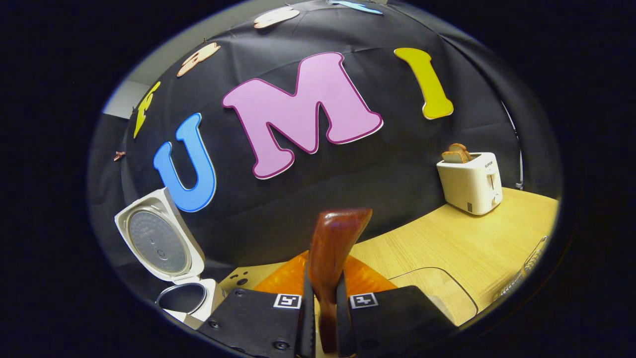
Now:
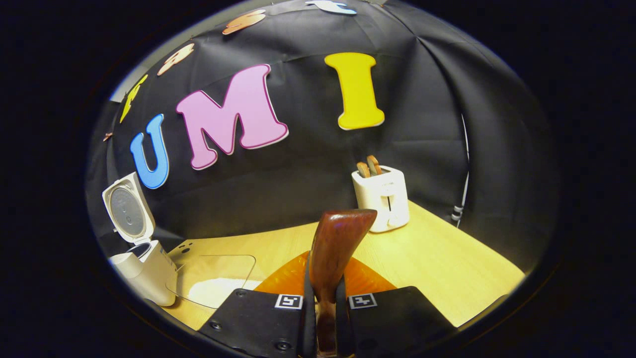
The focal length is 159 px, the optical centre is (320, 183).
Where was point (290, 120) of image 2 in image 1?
[379, 110]
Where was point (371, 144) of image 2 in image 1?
[447, 133]
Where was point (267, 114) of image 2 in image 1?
[356, 102]
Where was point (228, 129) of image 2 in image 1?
[309, 120]
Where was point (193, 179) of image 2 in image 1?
[255, 193]
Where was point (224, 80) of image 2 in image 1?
[288, 67]
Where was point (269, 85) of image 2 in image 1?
[348, 73]
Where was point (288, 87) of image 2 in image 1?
[368, 76]
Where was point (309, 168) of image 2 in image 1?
[404, 162]
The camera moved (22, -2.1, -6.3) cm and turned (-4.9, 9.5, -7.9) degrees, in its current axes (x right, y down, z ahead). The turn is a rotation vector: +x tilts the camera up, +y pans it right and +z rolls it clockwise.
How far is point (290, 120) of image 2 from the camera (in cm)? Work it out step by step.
Match in image 1: (379, 110)
Lens distortion: too large to triangulate
Depth ≈ 42.0 cm
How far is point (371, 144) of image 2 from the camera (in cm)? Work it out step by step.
Match in image 1: (447, 133)
Lens distortion: too large to triangulate
Depth ≈ 48.8 cm
